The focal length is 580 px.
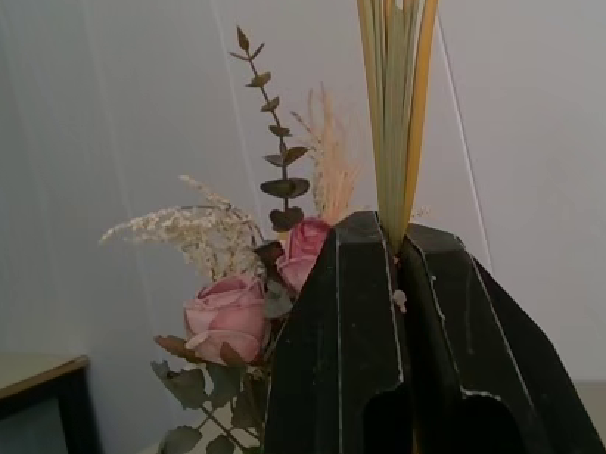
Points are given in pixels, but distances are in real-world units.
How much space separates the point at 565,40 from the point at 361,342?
0.62 meters

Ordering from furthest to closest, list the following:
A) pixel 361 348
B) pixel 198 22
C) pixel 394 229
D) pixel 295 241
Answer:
pixel 198 22 → pixel 295 241 → pixel 394 229 → pixel 361 348

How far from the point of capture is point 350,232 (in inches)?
3.29

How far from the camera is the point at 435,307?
70 mm

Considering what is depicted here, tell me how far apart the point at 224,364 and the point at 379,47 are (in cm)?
21.2

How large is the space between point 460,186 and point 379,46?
63.9 cm

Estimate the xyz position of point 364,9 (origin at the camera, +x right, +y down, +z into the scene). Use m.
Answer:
(0.009, -0.033, 0.086)

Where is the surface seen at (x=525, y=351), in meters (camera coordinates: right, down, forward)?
(0.025, 0.014, 0.065)

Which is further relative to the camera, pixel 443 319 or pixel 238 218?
pixel 238 218

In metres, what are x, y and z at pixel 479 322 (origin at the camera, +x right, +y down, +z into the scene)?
(0.021, 0.011, 0.067)

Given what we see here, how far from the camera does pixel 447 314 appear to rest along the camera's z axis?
0.223 feet

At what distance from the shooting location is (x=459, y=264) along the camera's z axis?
7.6 cm

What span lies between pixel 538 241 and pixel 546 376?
637mm

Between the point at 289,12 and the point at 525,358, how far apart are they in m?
0.76

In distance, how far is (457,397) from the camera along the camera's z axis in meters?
0.06

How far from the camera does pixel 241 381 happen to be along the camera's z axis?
275 mm

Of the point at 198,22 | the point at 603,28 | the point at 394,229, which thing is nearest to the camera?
the point at 394,229

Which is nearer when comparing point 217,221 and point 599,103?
point 217,221

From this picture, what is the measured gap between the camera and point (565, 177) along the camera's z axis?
617 millimetres

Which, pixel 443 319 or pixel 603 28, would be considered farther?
pixel 603 28

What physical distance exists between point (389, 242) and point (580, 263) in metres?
0.62

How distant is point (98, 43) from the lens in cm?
103.7

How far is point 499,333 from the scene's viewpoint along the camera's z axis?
0.07m
